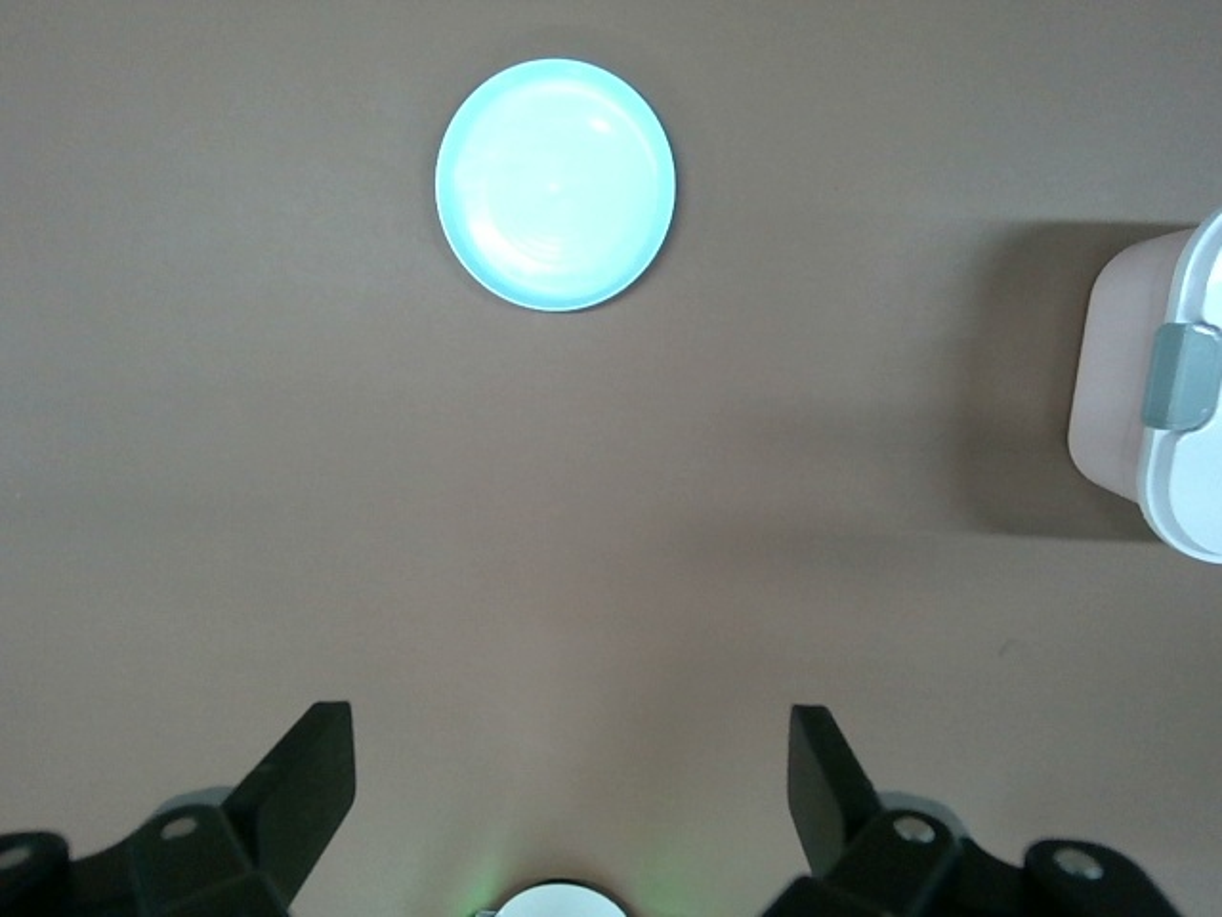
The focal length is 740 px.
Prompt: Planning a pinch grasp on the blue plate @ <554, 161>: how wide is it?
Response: 18.4cm.

